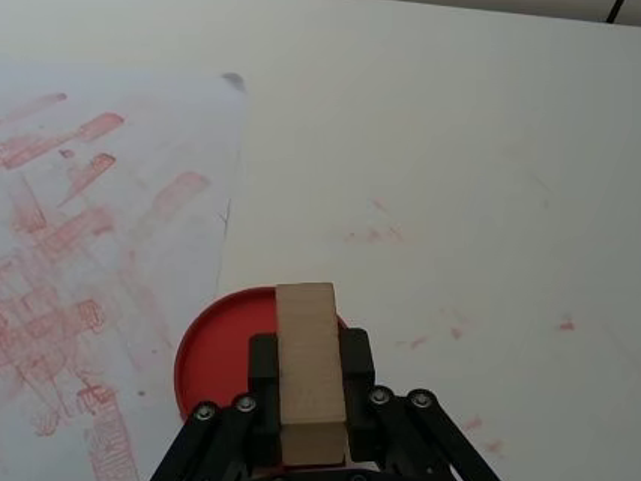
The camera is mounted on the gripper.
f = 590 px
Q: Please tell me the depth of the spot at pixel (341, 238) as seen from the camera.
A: About 10.0 inches from the camera.
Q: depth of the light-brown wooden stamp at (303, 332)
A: Depth: 6.5 inches.
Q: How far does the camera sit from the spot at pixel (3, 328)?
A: It's 8.7 inches away.
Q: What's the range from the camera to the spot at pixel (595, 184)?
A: Close to 10.9 inches.
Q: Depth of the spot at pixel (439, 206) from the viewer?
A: Close to 10.4 inches.
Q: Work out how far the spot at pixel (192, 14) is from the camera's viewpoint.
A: Roughly 12.6 inches.
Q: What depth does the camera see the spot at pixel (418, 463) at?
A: Maybe 5.1 inches.
